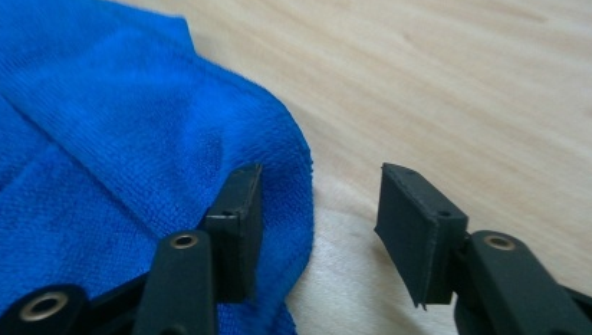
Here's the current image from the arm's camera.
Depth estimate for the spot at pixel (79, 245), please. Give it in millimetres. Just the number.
100

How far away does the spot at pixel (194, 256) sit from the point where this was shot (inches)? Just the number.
2.4

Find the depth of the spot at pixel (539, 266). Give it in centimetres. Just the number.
5.8

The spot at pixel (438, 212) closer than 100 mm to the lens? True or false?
true

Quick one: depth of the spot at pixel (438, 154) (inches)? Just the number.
5.3

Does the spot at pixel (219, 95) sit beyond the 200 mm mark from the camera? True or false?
false

